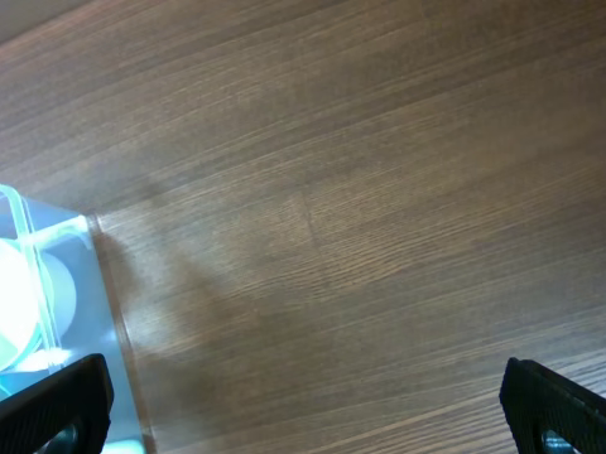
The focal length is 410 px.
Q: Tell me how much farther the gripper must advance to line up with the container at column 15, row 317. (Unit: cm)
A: 24.4 cm.
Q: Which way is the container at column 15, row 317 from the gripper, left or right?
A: Left.
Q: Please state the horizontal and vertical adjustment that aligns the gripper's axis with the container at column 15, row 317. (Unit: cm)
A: Left by 29.2 cm; down by 17.1 cm.
